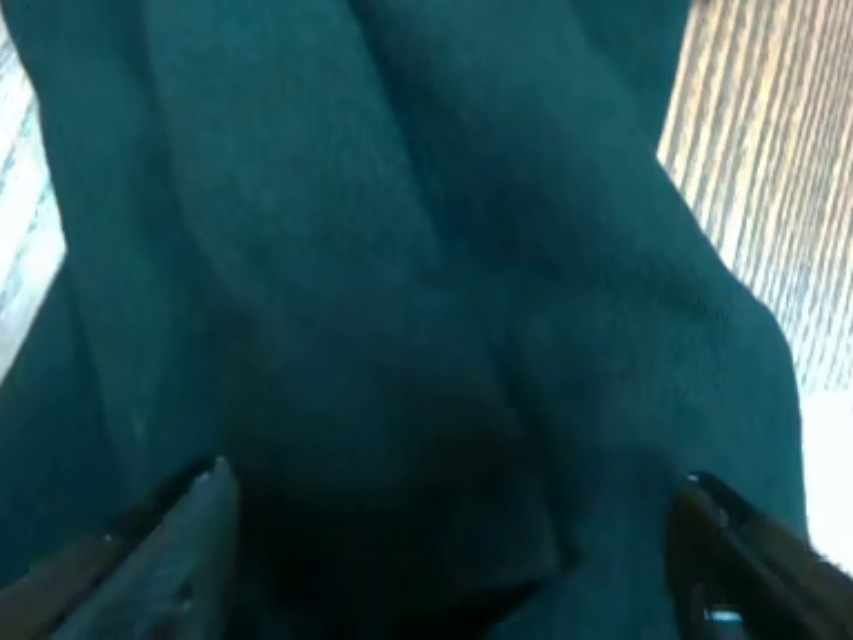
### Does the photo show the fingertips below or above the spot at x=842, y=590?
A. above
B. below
A

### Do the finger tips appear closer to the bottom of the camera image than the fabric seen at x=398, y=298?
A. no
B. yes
B

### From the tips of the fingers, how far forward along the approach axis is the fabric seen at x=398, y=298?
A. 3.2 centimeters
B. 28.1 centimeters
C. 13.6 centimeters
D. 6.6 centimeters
A

